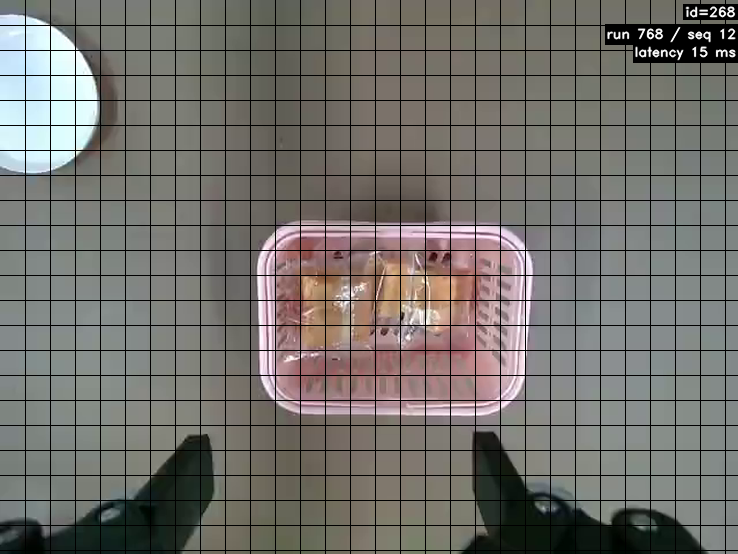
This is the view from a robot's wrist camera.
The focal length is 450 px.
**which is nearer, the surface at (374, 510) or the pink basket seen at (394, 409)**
The pink basket seen at (394, 409)

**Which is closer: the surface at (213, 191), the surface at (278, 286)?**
The surface at (278, 286)

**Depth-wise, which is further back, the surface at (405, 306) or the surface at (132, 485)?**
The surface at (132, 485)

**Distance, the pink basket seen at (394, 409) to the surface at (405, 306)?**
11.9 cm

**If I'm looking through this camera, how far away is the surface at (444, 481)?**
63.8 cm

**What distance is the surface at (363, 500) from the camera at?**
64.5 cm

